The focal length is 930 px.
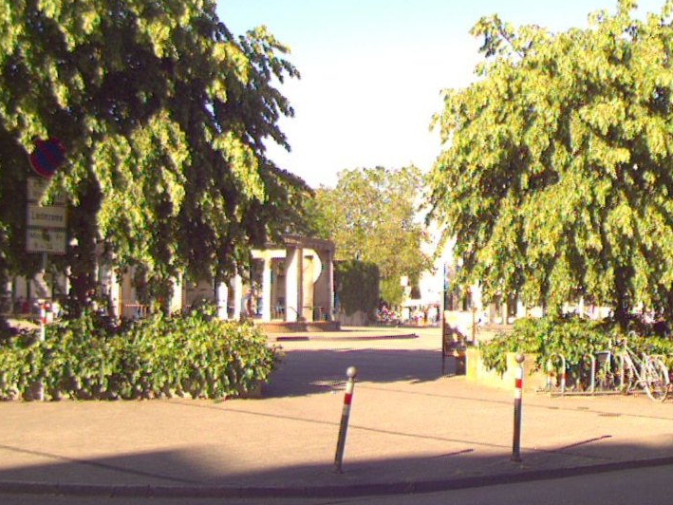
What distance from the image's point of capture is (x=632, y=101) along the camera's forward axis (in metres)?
15.9

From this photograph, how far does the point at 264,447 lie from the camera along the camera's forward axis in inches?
377

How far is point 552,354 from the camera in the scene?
1562 centimetres

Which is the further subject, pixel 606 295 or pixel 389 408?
pixel 606 295

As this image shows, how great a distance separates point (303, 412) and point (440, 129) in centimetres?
786

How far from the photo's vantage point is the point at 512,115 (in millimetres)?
16649

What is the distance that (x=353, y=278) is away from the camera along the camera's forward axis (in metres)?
73.0

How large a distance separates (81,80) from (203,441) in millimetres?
6079

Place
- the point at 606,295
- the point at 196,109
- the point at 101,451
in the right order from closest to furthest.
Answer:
the point at 101,451, the point at 196,109, the point at 606,295

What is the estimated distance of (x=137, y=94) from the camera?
13.7 meters

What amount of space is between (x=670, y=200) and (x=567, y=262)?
2027mm

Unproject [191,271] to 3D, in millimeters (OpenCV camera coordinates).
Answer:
(-2268, 299, 14861)

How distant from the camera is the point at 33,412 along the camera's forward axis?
11927 millimetres

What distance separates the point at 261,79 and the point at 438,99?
3.59 m

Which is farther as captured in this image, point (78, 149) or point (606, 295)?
point (606, 295)

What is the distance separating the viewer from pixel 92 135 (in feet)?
44.1

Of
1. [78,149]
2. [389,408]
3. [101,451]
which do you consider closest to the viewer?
[101,451]

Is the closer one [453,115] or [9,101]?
[9,101]

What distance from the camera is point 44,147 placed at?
13.8 meters

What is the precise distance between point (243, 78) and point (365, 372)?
5.65 m

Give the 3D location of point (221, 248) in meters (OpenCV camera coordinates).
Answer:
(-1.78, -0.05, 14.81)

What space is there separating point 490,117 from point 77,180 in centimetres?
703

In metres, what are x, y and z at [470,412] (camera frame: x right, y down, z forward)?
(1.82, 2.07, 12.48)
